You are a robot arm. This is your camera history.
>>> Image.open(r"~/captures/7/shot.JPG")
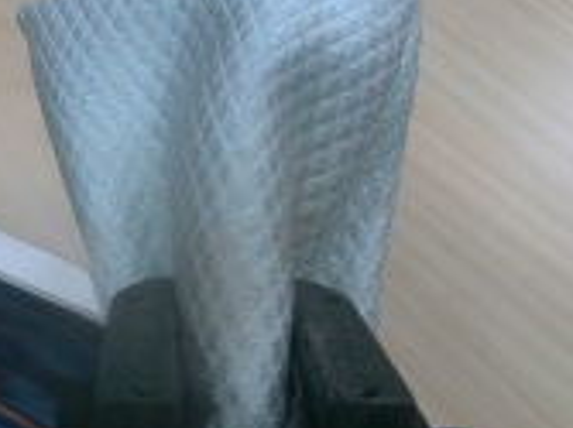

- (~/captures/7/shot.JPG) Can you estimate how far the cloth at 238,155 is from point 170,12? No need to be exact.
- 1 inch
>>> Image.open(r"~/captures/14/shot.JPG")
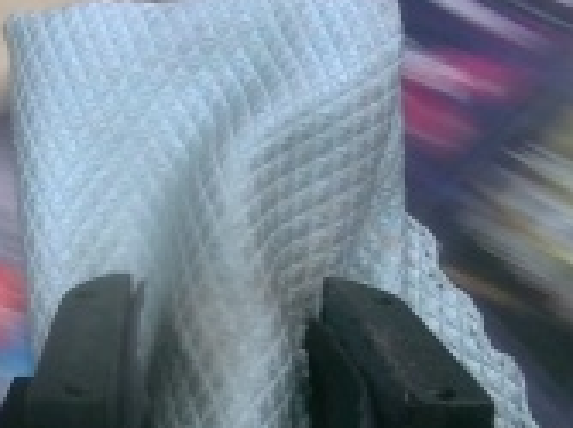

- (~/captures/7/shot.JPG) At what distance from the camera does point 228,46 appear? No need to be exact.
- 4 inches
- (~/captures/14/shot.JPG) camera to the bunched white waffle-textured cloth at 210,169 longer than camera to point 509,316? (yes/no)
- No
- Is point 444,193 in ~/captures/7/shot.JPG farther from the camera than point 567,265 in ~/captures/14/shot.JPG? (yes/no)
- Yes
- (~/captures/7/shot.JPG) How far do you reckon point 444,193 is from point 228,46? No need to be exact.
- 7 inches
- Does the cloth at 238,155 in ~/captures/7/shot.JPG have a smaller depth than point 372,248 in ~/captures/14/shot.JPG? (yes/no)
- Yes
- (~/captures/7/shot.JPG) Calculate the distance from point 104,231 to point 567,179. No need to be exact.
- 8 inches
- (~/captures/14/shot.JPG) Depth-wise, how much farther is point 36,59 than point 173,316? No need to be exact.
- 1 inch
